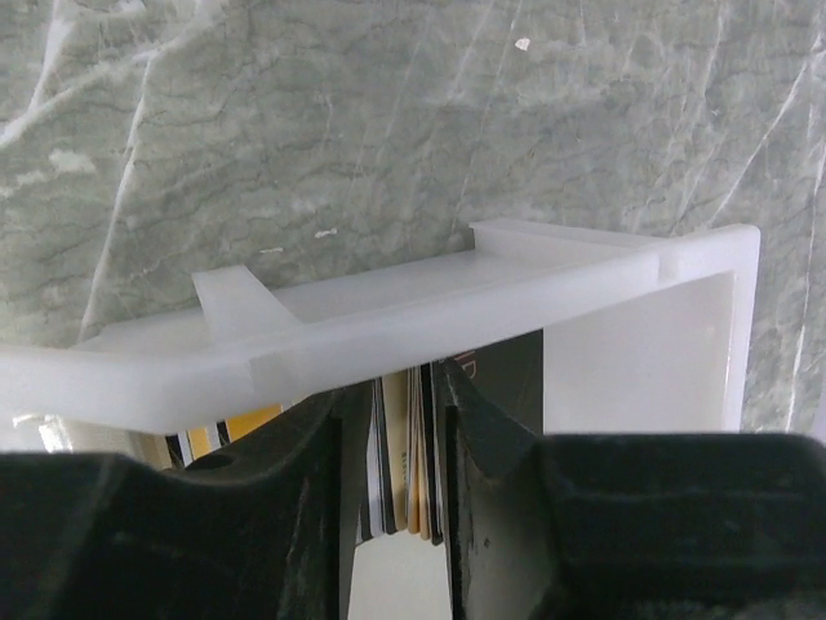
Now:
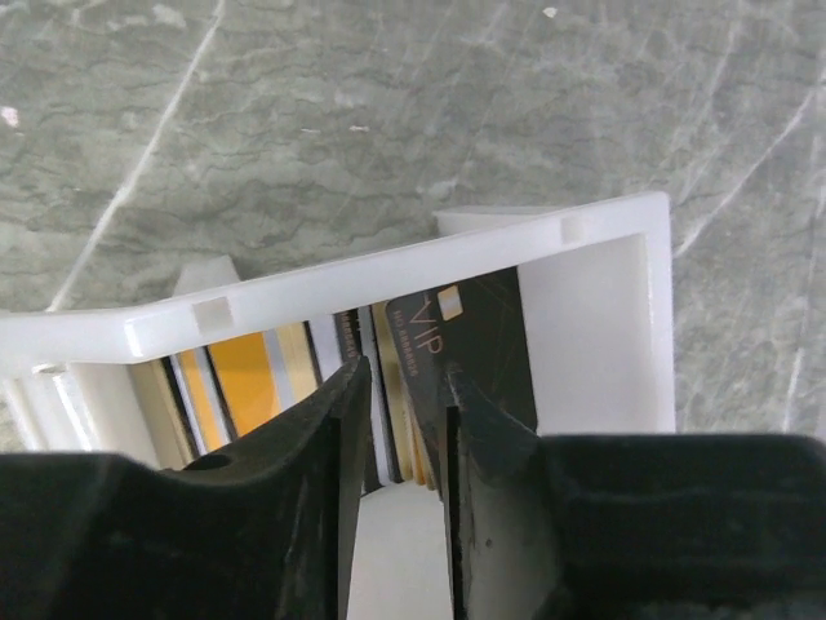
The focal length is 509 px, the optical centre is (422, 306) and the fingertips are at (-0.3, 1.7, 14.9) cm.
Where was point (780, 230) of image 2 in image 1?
[779, 217]
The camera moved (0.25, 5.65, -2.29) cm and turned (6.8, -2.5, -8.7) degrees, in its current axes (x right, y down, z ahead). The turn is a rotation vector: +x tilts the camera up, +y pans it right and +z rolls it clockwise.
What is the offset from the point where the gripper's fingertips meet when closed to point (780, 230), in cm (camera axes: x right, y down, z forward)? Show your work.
Same point in image 1: (779, 217)
Lens distortion: small
With the camera's turn undone = (779, 217) rotated by (-6.8, 2.5, 8.7) degrees = (815, 334)
Shift in y = 334 − 230 = 104 px
Pixels from centre = 334 − 306 = 28 px
Depth = (focal length × move down − pixels from centre × move ahead) ÷ shift = (509 × 5.65 − 28 × (-2.29)) ÷ 104 = (2875.85 − (-64.12)) ÷ 104 = 2939.97 ÷ 104 = 28.3 cm
Right of the camera ≈ 20.1 cm
Down from the camera ≈ -4.3 cm
From the fingertips = (right, down, depth) − fingertips = (20.1, -4.3, 28.3) − (-0.3, 1.7, 14.9) = (20.4, -6.0, 13.4) cm
Is that point where the fingertips would close? no
